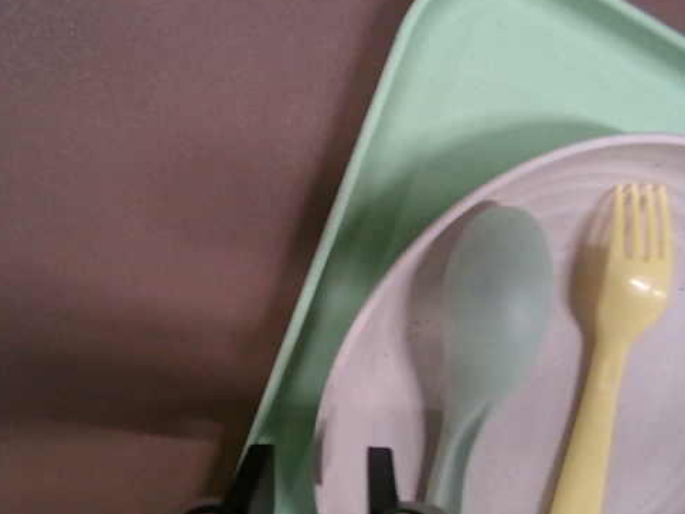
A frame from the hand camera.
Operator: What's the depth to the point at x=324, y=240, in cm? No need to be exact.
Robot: 16
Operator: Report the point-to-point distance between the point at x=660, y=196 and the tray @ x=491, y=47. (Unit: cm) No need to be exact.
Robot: 8
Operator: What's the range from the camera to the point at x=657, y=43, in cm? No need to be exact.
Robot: 17
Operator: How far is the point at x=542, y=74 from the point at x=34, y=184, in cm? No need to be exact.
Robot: 15
